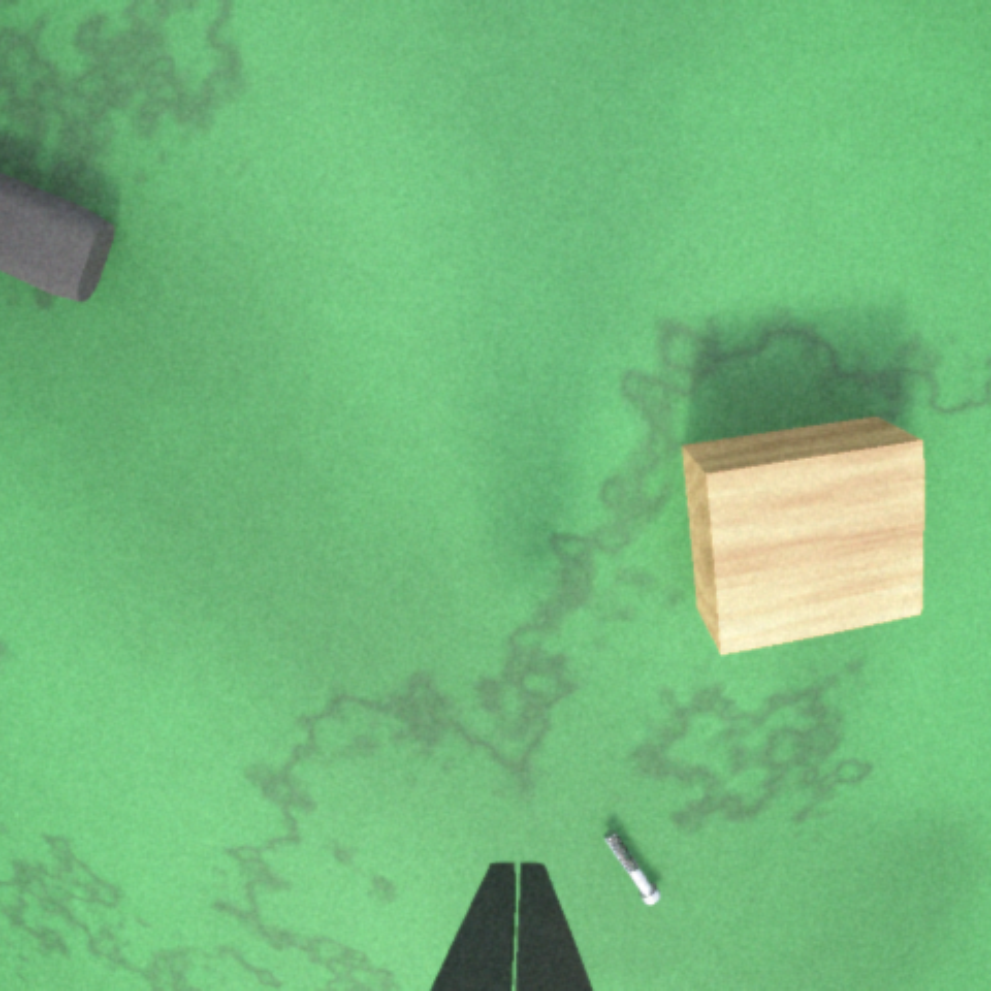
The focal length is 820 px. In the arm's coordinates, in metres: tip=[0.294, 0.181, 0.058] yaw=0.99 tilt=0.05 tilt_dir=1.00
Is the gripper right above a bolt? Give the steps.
Bolt: pixel (632, 868)
Going straight down, the gripper lands at: (514, 751)
Gap right in the image: about 0.026 m
Gap up in the image: about -0.031 m
Image right, in the arm's axes = (cos(yaw), sin(yaw)) = (cos(0.99), sin(0.99)) = (0.549, 0.836)
Image up, in the arm's axes = (-sin(yaw), cos(yaw)) = (-0.836, 0.549)
Move = gap right * image right + gap up * image up = 0.026 * (0.549, 0.836) + (-0.031) * (-0.836, 0.549) = (0.040, 0.005) m
Target = tip + move = (0.294, 0.181) + (0.040, 0.005) = (0.334, 0.186) m
Distance to move = sqrt(0.040^2 + 0.005^2) = 0.040 m
Lined up (within 0.02 m)? 0.040 >= 0.02, so no
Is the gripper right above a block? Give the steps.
Block: pixel (806, 531)
Going straight down, the gripper lands at: (514, 751)
Gap right in the image: about 0.048 m
Gap up in the image: about 0.054 m
Image right, in the arm's axes = (cos(yaw), sin(yaw)) = (cos(0.99), sin(0.99)) = (0.549, 0.836)
Image up, in the arm's axes = (-sin(yaw), cos(yaw)) = (-0.836, 0.549)
Move = gap right * image right + gap up * image up = 0.048 * (0.549, 0.836) + 0.054 * (-0.836, 0.549) = (-0.019, 0.070) m
Target = tip + move = (0.294, 0.181) + (-0.019, 0.070) = (0.275, 0.251) m
Distance to move = sqrt((-0.019)^2 + 0.070^2) = 0.073 m
Lined up (within 0.02 m)? 0.073 >= 0.02, so no
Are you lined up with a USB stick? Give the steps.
USB stick: pixel (5, 221)
Going straight down, the gripper lands at: (514, 751)
Gap right in the image: about -0.091 m
Gap up in the image: about 0.109 m
Image right, in the arm's axes = (cos(yaw), sin(yaw)) = (cos(0.99), sin(0.99)) = (0.549, 0.836)
Image up, in the arm's axes = (-sin(yaw), cos(yaw)) = (-0.836, 0.549)
Move = gap right * image right + gap up * image up = -0.091 * (0.549, 0.836) + 0.109 * (-0.836, 0.549) = (-0.141, -0.016) m
Target = tip + move = (0.294, 0.181) + (-0.141, -0.016) = (0.153, 0.165) m
Distance to move = sqrt((-0.141)^2 + (-0.016)^2) = 0.142 m
Lined up (within 0.02 m)? 0.142 >= 0.02, so no
